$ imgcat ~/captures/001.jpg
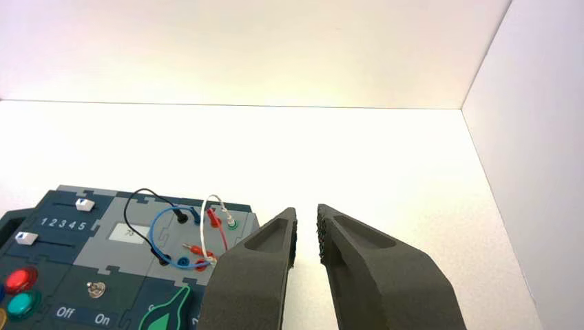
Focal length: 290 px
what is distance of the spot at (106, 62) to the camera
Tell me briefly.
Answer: Somewhere near 611 mm.
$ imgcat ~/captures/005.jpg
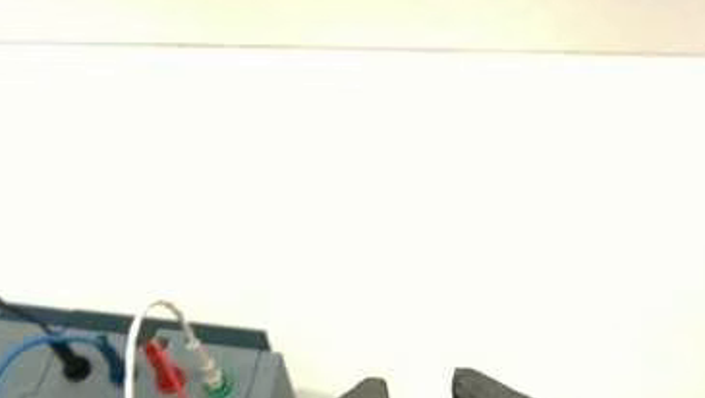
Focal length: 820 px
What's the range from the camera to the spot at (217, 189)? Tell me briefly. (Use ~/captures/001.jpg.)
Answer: 513 mm.
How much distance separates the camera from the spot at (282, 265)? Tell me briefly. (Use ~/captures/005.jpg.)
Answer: It's about 514 mm away.
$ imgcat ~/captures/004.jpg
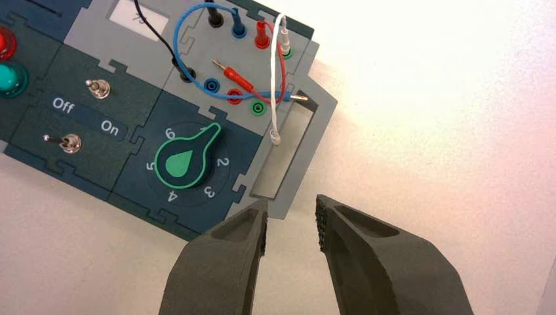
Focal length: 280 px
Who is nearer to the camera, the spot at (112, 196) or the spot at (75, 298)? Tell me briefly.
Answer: The nearer one is the spot at (112, 196).
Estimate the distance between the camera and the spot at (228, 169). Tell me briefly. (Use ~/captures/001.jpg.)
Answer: Roughly 538 mm.
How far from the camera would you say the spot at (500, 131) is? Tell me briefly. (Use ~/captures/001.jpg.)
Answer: The spot at (500, 131) sits about 457 mm away.
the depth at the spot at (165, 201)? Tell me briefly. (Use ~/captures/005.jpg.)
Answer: About 558 mm from the camera.
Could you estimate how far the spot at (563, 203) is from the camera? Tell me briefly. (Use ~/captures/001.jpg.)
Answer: About 334 mm.
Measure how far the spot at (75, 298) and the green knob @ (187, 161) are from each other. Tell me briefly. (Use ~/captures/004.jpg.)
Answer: About 247 mm apart.
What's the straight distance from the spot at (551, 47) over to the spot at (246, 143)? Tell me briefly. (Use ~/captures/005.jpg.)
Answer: Close to 233 mm.
